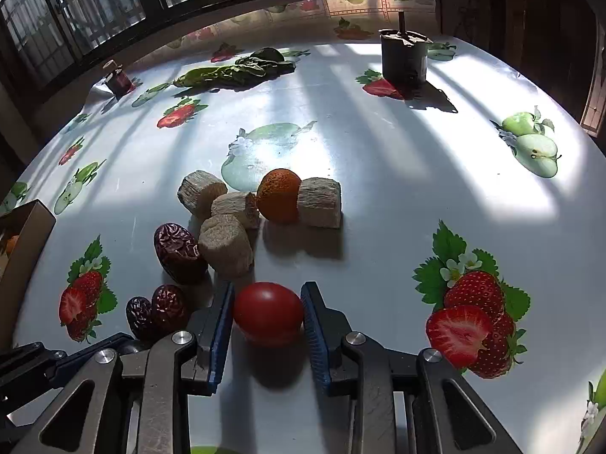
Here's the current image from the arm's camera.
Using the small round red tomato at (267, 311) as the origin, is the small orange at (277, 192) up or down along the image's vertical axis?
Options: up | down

up

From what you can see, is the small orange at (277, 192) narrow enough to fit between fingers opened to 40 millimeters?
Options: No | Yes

Yes

